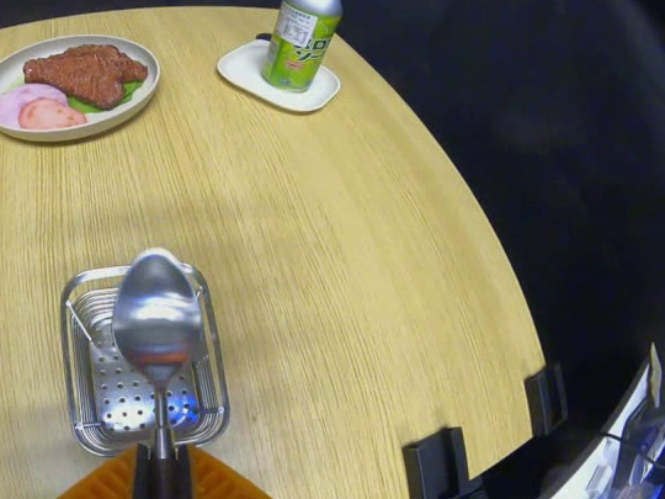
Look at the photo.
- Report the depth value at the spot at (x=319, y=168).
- about 40.5 cm
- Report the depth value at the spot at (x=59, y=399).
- about 20.5 cm
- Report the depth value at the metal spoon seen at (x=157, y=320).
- about 13.8 cm
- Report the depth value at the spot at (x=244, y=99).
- about 42.7 cm
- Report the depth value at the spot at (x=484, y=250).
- about 44.8 cm
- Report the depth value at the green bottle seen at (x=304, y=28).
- about 38.4 cm
